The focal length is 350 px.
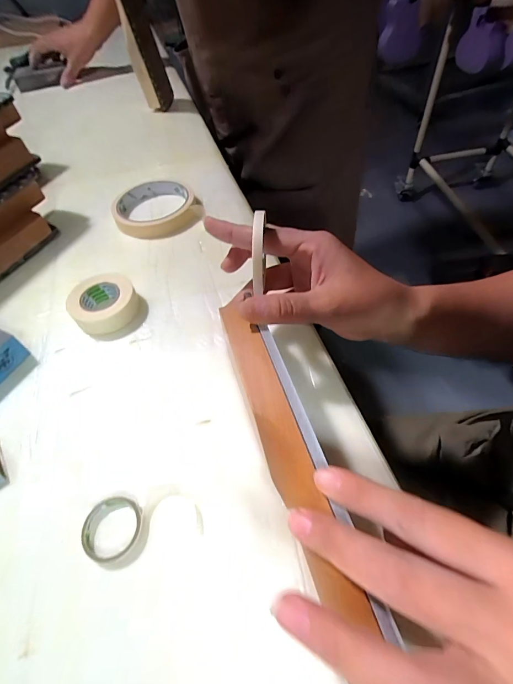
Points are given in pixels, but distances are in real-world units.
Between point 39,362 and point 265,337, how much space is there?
0.646ft

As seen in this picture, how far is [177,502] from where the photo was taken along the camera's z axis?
219 mm

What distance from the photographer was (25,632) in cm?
18.7

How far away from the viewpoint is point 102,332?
30.2cm

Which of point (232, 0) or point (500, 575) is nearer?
point (500, 575)

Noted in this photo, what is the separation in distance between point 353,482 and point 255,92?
1.913ft

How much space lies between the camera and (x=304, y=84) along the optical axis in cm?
50.8

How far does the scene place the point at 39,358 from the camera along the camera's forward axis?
29.3 cm

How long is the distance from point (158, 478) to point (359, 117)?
639 mm

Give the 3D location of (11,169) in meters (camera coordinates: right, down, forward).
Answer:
(-0.241, -0.170, 0.349)

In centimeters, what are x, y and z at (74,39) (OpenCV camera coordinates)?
(-33.6, -55.6, 65.2)

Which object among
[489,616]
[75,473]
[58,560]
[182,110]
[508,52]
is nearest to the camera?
[489,616]

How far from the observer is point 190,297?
32.4 cm

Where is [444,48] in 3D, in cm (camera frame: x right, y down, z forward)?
(59.2, -92.6, 111.5)

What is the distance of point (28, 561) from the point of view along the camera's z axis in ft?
0.681

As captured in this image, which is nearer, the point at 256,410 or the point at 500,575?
the point at 500,575

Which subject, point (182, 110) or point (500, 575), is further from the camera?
point (182, 110)

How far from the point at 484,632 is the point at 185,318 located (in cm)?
26.5

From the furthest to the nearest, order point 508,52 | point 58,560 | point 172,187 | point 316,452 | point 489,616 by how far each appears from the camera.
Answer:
point 508,52 > point 172,187 > point 58,560 > point 316,452 > point 489,616

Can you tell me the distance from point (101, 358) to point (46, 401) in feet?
0.166

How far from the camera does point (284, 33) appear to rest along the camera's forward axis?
49.5 cm

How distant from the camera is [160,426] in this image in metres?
0.251

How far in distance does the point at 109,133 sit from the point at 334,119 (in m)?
0.362
